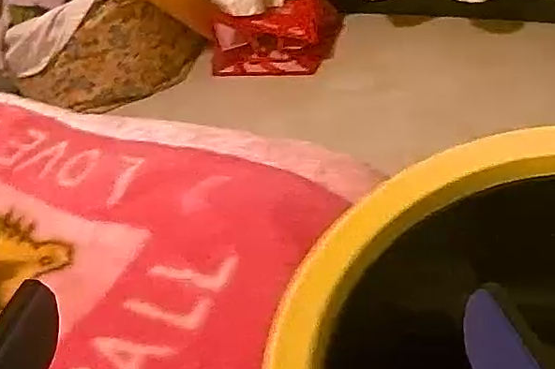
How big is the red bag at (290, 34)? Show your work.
Actual size ≈ 34.0 cm
Endpoints: (215, 37), (337, 33)
Apparent size = √((337 − 215)² + (37 − 33)²) = 122 px
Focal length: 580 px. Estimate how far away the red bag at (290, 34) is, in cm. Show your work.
Distance from the camera = focal length × actual size / apparent size = 580 × 34.0 / 122 = 161.6 cm
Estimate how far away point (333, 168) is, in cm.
37.8
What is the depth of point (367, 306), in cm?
27.0
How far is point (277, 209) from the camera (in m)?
0.344
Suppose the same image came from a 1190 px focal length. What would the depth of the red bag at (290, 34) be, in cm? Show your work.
Distance from the camera = focal length × actual size / apparent size = 1190 × 34.0 / 122 = 331.6 cm
